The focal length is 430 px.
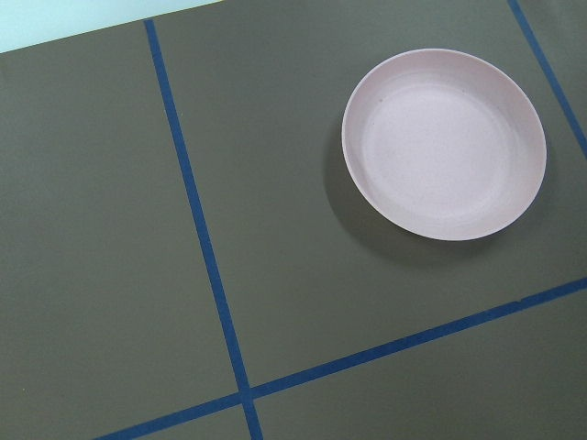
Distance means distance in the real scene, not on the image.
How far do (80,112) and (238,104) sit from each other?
159 mm

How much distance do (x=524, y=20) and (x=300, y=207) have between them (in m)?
0.336

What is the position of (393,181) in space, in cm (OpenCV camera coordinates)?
(9.9, -4.0, 42.2)

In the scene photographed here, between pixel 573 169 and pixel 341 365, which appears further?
pixel 573 169

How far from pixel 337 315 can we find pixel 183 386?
15.0 centimetres

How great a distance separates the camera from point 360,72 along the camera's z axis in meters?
0.453

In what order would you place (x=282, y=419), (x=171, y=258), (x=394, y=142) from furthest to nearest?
(x=394, y=142), (x=171, y=258), (x=282, y=419)

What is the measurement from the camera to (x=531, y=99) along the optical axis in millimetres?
454

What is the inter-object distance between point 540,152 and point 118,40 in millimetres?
445

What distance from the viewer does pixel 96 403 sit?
36.8cm

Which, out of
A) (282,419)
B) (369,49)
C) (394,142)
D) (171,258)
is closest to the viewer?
(282,419)

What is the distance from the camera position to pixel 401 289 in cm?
40.1

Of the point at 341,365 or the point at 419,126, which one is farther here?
the point at 419,126

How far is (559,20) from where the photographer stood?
0.479 metres

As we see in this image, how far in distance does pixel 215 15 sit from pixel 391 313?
0.363 m

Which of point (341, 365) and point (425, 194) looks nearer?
point (341, 365)

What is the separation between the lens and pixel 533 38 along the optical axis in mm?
472

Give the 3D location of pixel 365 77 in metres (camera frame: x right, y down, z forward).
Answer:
(0.071, -0.143, 0.420)

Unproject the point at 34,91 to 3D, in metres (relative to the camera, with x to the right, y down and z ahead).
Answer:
(-0.265, -0.134, 0.433)

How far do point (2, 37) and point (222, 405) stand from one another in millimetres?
443

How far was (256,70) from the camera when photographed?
17.68 inches

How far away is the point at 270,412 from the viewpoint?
0.372 meters

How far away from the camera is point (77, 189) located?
1.351 feet
